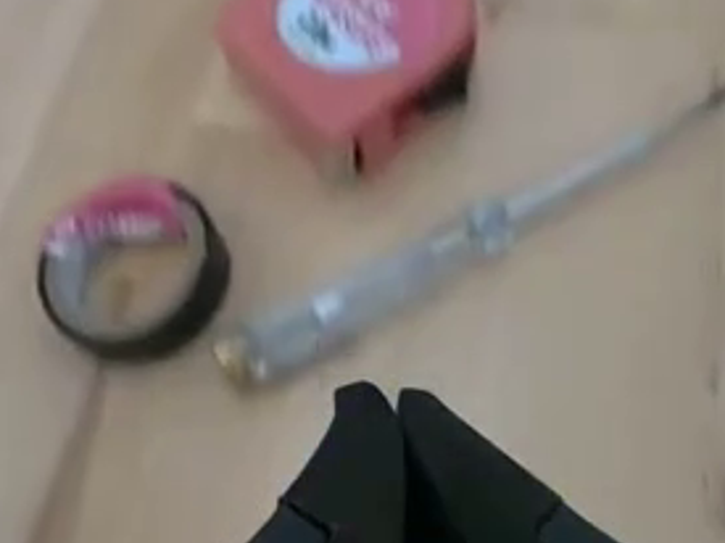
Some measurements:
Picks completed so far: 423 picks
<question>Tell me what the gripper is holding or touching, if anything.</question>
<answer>The gripper isn't holding or touching anything.</answer>
<question>Is pixel (357, 436) farther from the camera than the screwdriver at (465, 243), or is it the other way around?</question>
<answer>screwdriver at (465, 243)</answer>
<question>How far is the tape measure at (351, 35) located from the screwdriver at (465, 243) (metres)? Leave out the unit.</question>
<answer>0.058</answer>
<question>What's the spatial distance between pixel (357, 436) and pixel (594, 104) (metres)? Leave out the unit.</question>
<answer>0.149</answer>
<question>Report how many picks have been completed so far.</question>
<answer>So far, 423 picks have been completed.</answer>
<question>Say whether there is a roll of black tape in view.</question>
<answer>Yes, there is a roll of black tape in view.</answer>
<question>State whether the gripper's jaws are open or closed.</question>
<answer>Closed together</answer>
